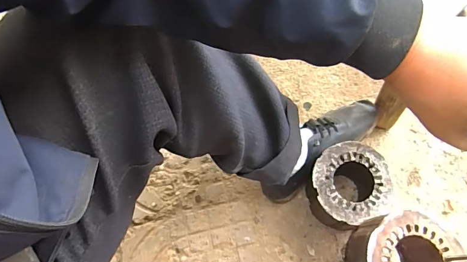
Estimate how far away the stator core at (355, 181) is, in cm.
60.7
